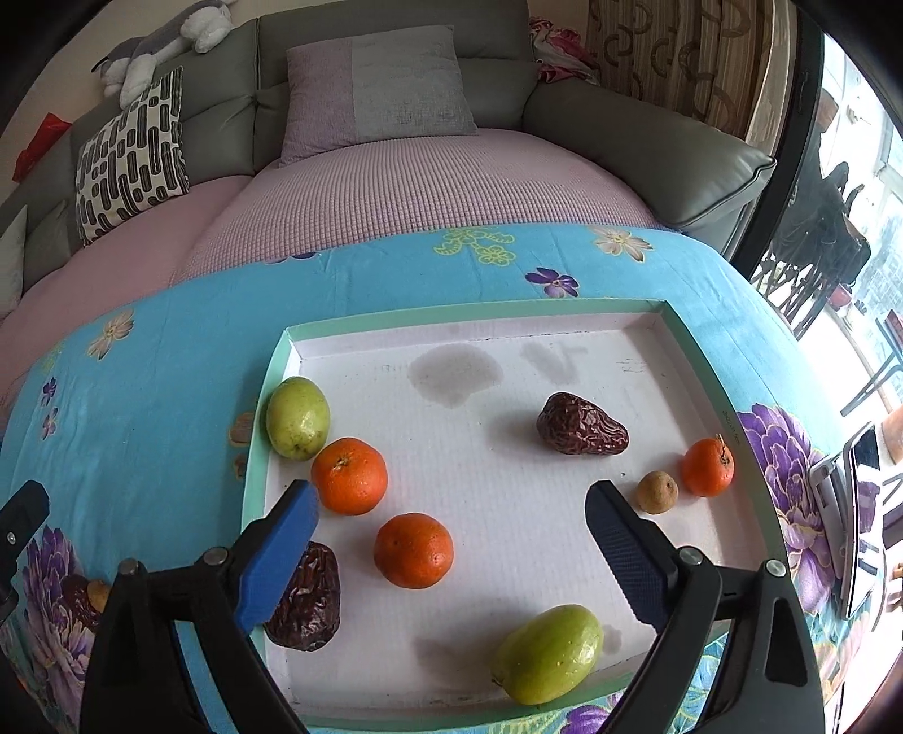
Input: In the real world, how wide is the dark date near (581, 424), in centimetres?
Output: around 3.1 cm
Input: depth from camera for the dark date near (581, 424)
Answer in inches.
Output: around 6.7 in
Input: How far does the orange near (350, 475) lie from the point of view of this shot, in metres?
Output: around 0.153 m
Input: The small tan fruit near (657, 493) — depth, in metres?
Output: around 0.154 m
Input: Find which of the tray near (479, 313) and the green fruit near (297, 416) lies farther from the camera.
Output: the tray
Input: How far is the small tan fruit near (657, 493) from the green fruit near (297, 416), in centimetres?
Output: around 19.4 cm
